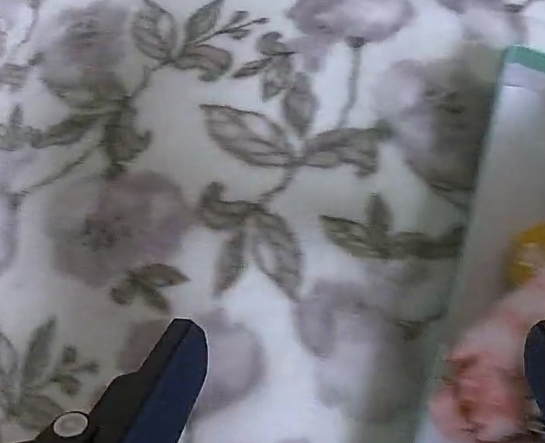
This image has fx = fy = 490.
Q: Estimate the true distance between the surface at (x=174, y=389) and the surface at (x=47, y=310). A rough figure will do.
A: 14 centimeters or so.
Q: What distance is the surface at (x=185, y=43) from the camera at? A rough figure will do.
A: The depth is 25 centimeters.
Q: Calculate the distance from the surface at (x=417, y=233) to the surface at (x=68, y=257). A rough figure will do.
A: It comes to 16 centimeters.
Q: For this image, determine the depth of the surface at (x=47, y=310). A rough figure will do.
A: 21 centimeters, roughly.
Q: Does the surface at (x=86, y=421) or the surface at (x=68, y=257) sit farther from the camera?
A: My answer is the surface at (x=68, y=257).
